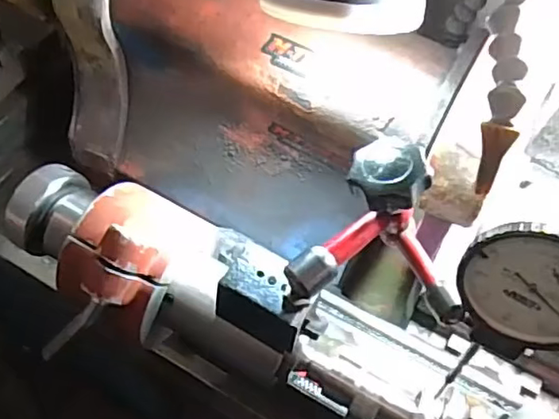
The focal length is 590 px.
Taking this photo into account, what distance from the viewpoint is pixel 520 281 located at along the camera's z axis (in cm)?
23.1

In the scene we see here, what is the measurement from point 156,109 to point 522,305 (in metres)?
0.372

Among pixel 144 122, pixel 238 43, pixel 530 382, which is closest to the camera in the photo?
pixel 238 43

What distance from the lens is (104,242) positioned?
0.992 ft

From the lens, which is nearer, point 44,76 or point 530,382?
point 530,382

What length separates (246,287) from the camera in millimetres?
289

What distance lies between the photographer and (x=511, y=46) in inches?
9.35

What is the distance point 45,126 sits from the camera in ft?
2.071

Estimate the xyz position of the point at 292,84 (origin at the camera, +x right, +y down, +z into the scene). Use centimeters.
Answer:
(0.9, -8.6, 40.4)

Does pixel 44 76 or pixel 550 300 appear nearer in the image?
pixel 550 300

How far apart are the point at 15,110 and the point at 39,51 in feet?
0.222

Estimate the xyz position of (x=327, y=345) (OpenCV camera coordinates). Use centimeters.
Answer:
(3.0, 8.6, 37.3)

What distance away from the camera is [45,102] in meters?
0.620

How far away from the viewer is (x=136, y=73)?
1.644ft

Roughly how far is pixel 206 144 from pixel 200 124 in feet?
0.061

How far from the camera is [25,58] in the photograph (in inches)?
23.14

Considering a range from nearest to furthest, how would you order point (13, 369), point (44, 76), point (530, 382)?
point (530, 382) < point (44, 76) < point (13, 369)

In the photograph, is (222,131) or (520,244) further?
(222,131)

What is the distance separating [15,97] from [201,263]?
0.370 meters

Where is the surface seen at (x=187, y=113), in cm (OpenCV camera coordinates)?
(-7.9, -8.3, 49.9)

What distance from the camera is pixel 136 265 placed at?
30.4cm

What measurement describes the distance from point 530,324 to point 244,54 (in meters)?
0.264

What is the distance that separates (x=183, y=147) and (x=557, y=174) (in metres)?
0.407
